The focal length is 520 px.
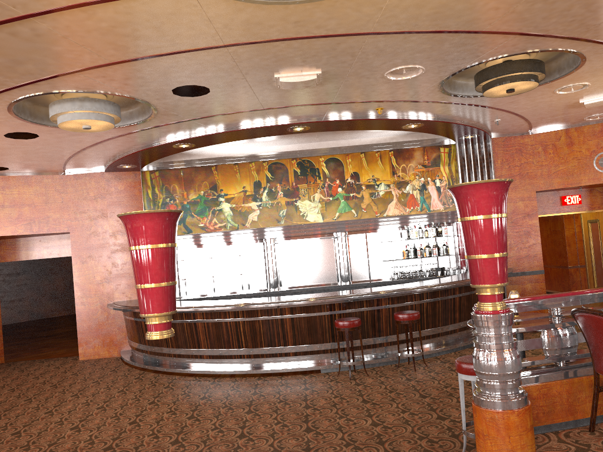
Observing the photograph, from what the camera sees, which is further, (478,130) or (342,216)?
(342,216)

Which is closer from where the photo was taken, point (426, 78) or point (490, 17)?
point (490, 17)

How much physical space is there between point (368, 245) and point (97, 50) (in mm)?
6992

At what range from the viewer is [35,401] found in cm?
703

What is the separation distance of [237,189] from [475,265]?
7.71 meters

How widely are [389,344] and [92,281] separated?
5855 mm

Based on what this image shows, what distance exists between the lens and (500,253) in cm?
302

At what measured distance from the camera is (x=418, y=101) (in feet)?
23.4

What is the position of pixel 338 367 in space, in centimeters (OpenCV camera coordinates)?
(52, 186, 723)

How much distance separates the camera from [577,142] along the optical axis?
975 centimetres

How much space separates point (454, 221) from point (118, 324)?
6818mm

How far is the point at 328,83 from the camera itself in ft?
19.8

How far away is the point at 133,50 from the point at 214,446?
3634 millimetres

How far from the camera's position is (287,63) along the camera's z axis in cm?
526

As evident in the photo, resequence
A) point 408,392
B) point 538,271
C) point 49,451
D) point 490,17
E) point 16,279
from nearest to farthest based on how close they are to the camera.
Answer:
point 490,17 → point 49,451 → point 408,392 → point 538,271 → point 16,279

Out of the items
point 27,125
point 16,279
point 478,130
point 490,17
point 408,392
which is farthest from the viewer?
point 16,279

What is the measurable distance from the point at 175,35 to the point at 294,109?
2791 mm

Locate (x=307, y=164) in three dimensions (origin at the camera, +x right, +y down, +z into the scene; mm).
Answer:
(111, -1366, 10371)

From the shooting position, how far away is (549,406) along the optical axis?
3.40 meters

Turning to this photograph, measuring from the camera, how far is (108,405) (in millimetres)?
6496

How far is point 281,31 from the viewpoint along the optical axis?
4.49 metres

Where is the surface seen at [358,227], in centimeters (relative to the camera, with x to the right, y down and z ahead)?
(112, -11, 1031)
